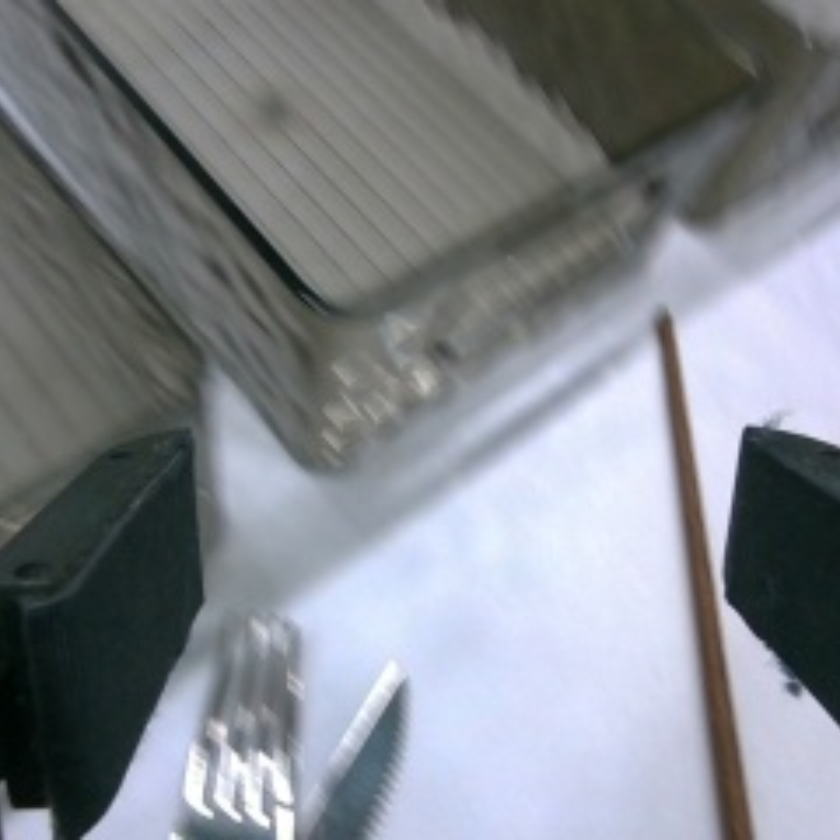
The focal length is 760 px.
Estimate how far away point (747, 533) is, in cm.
9.6
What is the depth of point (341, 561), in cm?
20.4
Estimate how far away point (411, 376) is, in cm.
19.7
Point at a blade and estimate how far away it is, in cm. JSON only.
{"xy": [348, 810], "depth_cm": 17.5}
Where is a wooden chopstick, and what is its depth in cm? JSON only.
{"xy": [698, 551], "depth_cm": 21.9}
